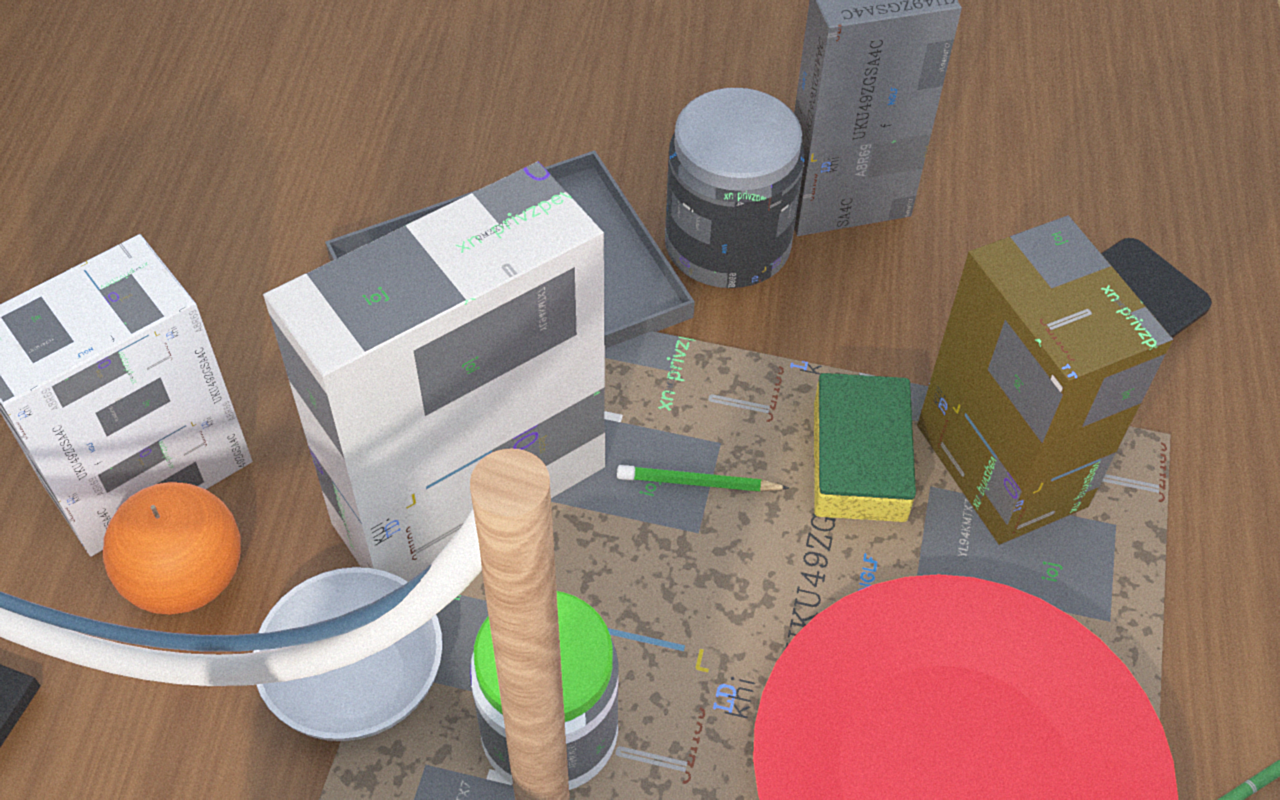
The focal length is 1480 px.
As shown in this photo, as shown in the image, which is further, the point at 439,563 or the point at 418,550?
the point at 418,550

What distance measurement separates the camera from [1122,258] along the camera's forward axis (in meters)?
0.994

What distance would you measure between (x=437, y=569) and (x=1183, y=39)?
909mm

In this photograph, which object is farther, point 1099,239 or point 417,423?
point 1099,239

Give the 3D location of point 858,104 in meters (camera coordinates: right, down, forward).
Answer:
(0.136, -0.184, 0.924)

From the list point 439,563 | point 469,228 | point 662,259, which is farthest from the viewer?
point 662,259

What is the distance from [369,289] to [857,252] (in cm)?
41.4

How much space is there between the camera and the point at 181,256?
3.266ft

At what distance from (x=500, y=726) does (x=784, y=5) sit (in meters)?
0.662

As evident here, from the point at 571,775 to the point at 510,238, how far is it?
0.904 ft

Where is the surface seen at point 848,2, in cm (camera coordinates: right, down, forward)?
(12.4, -23.5, 87.9)

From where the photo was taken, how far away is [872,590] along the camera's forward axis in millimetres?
828

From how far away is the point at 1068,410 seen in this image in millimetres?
766

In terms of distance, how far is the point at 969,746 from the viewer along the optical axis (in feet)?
2.611

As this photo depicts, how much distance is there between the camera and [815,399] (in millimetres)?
919

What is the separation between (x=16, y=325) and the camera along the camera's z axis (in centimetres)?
76.6

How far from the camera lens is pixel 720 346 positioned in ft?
3.134
